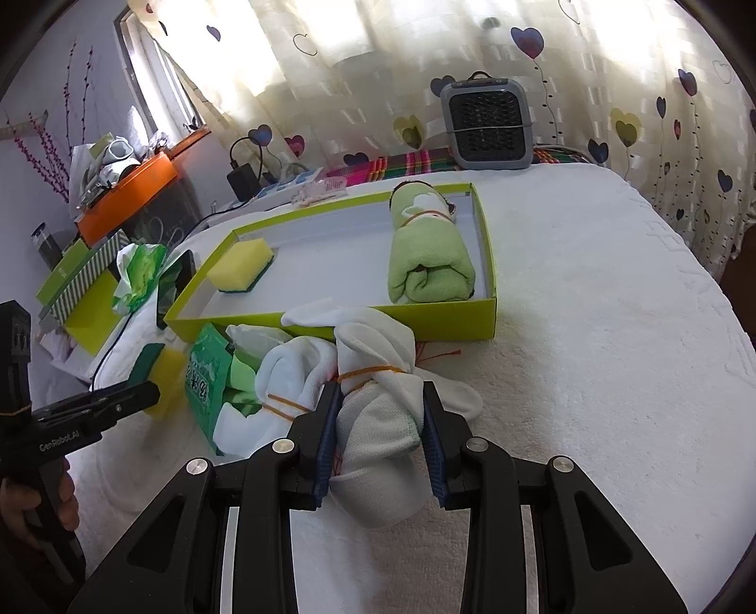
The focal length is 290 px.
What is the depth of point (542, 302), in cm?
16.7
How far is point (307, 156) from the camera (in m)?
0.50
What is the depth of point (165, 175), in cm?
46.1
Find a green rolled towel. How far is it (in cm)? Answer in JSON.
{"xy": [427, 255], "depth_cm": 15.8}
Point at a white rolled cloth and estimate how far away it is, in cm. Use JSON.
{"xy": [378, 416], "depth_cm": 9.4}
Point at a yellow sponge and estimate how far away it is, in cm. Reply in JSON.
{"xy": [242, 264], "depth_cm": 24.9}
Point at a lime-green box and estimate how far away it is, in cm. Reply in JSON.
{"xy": [489, 264], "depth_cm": 16.2}
